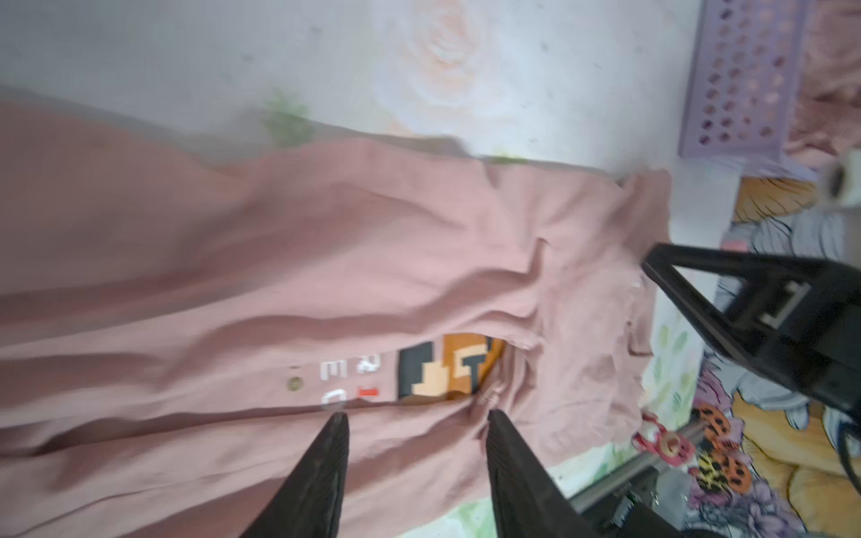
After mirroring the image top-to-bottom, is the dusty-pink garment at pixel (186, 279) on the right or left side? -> Left.
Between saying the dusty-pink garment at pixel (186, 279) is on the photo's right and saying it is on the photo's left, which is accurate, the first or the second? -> The second.
